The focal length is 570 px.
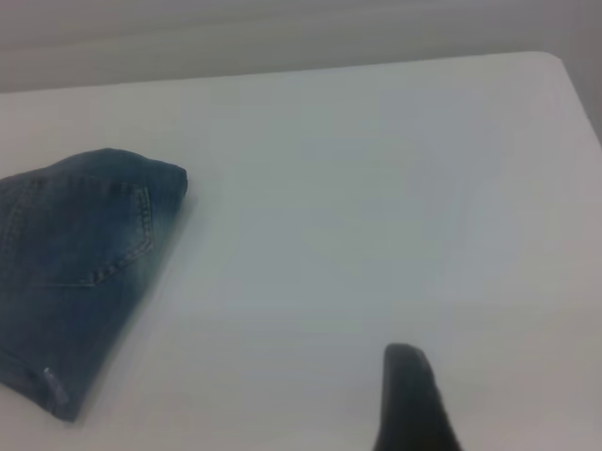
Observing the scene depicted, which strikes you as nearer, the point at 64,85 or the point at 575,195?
the point at 575,195

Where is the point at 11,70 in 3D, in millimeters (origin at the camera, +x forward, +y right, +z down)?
(839, -418, -225)

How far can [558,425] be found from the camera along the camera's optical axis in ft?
1.379

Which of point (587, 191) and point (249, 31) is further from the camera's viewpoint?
point (249, 31)

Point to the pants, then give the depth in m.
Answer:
[74,253], 0.514 m

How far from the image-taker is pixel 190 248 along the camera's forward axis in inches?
22.39

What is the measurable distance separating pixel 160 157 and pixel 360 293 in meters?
0.295

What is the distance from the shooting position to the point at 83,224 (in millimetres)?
532

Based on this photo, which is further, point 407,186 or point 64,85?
point 64,85

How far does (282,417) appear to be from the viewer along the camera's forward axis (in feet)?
1.477

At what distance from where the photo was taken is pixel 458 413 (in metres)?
0.435

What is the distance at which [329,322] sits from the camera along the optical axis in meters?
0.497

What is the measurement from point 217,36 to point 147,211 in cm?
33.4

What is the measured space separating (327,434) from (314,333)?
87mm

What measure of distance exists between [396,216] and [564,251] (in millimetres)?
152

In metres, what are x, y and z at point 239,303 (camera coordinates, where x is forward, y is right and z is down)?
(0.521, -0.055, 0.071)

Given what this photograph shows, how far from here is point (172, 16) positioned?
76.0cm

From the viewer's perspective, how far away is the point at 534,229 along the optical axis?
0.537 m
